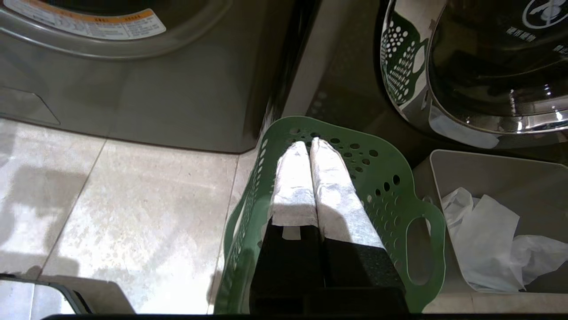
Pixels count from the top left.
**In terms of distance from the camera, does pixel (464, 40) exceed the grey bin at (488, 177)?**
No

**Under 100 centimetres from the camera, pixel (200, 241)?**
Yes

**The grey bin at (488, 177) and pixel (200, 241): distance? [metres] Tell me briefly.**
Straight-line distance, the grey bin at (488, 177) to pixel (200, 241): 0.680 metres.

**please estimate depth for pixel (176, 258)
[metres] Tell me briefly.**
In camera coordinates, pixel (176, 258) has a depth of 0.627 metres.

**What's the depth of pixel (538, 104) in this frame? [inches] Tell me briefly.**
The estimated depth of pixel (538, 104) from the camera is 19.4 inches.

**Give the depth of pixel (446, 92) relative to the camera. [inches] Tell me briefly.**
In this image, the depth of pixel (446, 92) is roughly 18.9 inches.

